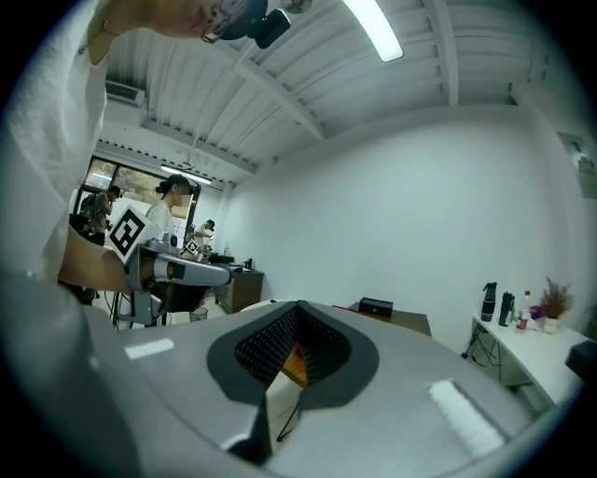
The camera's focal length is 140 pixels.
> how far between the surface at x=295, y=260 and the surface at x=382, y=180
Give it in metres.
1.3
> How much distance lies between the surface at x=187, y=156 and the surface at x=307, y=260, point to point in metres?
3.4
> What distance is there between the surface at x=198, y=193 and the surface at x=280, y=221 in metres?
3.2
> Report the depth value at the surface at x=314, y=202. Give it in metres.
1.7
